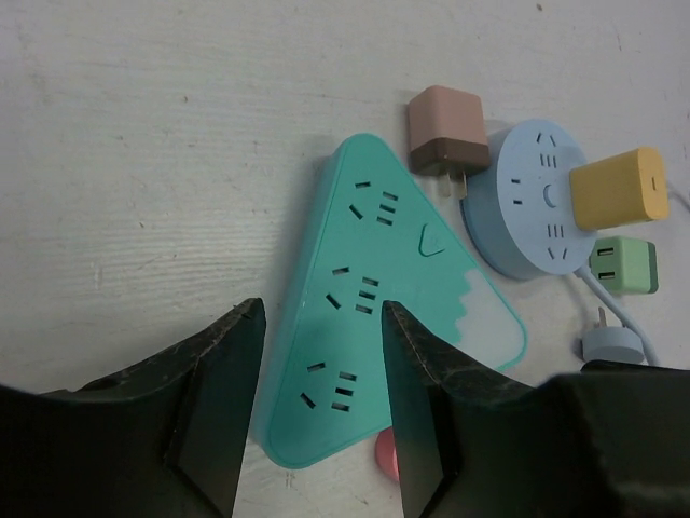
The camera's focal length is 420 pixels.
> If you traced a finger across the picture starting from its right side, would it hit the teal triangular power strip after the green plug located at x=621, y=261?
Yes.
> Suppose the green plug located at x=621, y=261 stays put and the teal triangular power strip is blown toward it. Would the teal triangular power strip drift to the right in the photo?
Yes.
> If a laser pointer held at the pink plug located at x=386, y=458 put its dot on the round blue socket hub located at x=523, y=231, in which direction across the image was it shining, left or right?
Right.
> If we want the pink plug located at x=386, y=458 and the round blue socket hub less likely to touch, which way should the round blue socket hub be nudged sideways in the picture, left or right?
Right.
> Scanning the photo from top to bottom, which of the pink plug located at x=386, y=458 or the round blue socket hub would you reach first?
The round blue socket hub.
